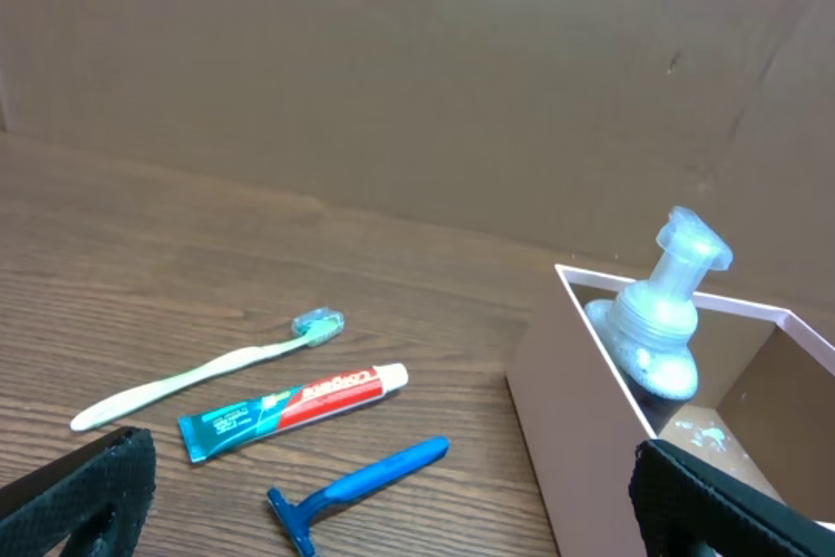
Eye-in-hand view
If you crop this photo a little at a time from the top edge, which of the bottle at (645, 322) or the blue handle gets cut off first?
The bottle
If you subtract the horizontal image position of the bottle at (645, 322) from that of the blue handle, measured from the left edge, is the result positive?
No
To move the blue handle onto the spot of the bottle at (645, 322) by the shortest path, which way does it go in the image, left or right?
Right
